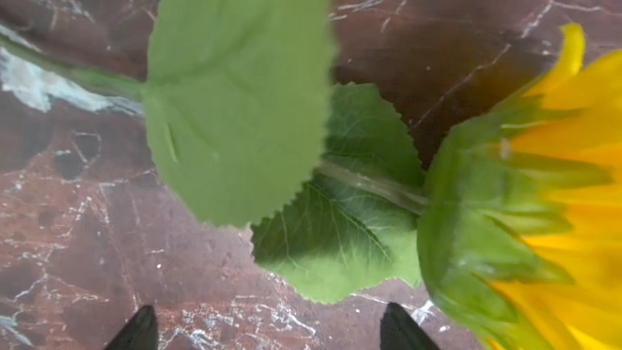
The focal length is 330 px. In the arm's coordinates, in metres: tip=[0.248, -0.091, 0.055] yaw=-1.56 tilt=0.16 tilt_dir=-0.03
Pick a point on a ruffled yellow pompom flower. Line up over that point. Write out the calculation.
Ruffled yellow pompom flower: at (597, 300)
Where the gripper would land: (268, 256)
Offset right in the picture ≈ 0.080 m
Offset up in the picture ≈ 0.015 m (as if seen from straight overhead; perspective puts the point's pixel below the landing spot)
Picture right, in the arm's axes = (cos(yaw), sin(yaw)) = (cos(-1.56), sin(-1.56)) = (0.011, -1.000)
Picture up, in the arm's axes = (-sin(yaw), cos(yaw)) = (1.000, 0.011)
Move = offset right × picture right + offset up × picture up = 0.080 × (0.011, -1.000) + 0.015 × (1.000, 0.011) = (0.016, -0.080) m
Goal = tip + move = (0.248, -0.091) + (0.016, -0.080) = (0.264, -0.171) m
Length of the move = √(0.016² + (-0.080)²) = 0.082 m
Lined up already (within 0.02 m)? 0.082 ≥ 0.02, so no
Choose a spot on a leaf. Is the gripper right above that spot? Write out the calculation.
Leaf: at (362, 244)
Where the gripper would land: (268, 256)
Offset right in the picture ≈ 0.033 m
Offset up in the picture ≈ 0.006 m
Picture right, in the arm's axes = (cos(yaw), sin(yaw)) = (cos(-1.56), sin(-1.56)) = (0.011, -1.000)
Picture up, in the arm's axes = (-sin(yaw), cos(yaw)) = (1.000, 0.011)
Move = offset right × picture right + offset up × picture up = 0.033 × (0.011, -1.000) + 0.006 × (1.000, 0.011) = (0.006, -0.033) m
Goal = tip + move = (0.248, -0.091) + (0.006, -0.033) = (0.254, -0.124) m
Length of the move = √(0.006² + (-0.033)²) = 0.034 m
Lined up (within 0.02 m)? 0.034 ≥ 0.02, so no
